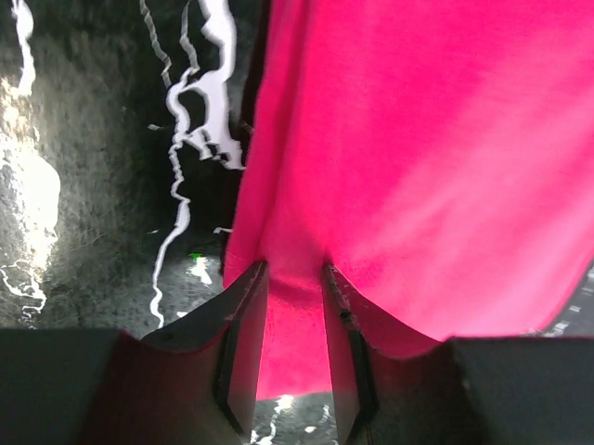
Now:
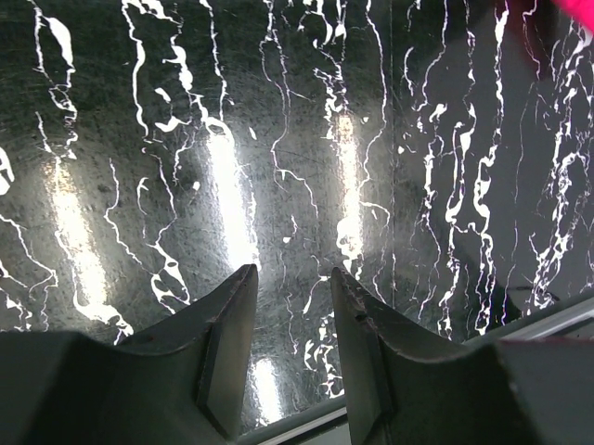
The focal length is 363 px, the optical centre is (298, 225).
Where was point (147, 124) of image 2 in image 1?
[163, 314]
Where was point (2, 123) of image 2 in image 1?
out of view
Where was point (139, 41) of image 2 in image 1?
[186, 200]
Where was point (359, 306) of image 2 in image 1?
on the gripper
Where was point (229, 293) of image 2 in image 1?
on the gripper
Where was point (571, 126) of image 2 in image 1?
out of view
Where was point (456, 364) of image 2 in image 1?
on the gripper
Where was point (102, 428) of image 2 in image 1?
on the gripper
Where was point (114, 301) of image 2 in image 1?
out of view
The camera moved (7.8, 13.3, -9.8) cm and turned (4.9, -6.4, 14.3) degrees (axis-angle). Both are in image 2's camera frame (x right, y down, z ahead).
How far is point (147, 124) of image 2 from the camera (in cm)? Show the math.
Same point in image 1: (163, 314)
Lens distortion: small
Corrected for the turn = (163, 314) rotated by (-4.9, 6.4, -14.3) degrees = (234, 370)
Shift in y = 370 - 124 = 246 px
Pixels from centre = 370 - 225 = 145 px
Depth = (focal length * move down - pixels from centre * move ahead) / shift = (363 * 13.3 - 145 * (-9.8)) / 246 = (4827.9 - (-1421)) / 246 = 6248.9 / 246 = 25.4 cm
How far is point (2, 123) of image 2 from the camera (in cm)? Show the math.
Same point in image 1: out of view, so can't triangulate
Depth ~ 22.1 cm
